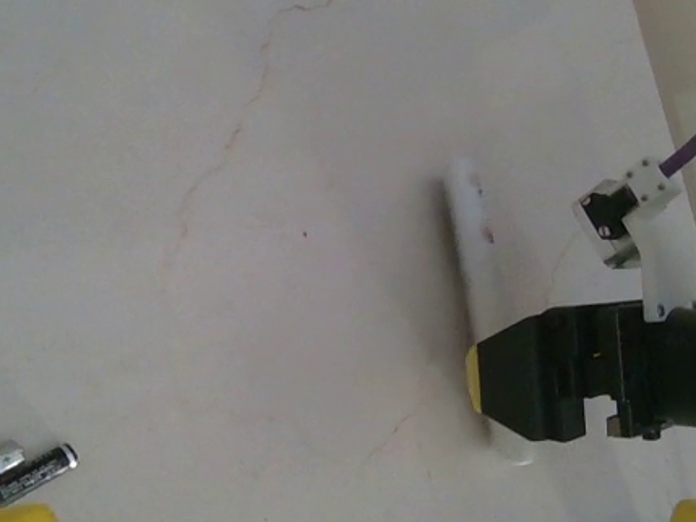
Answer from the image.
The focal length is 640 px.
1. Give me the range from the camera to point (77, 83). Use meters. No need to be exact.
0.28m
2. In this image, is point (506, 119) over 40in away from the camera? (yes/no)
No
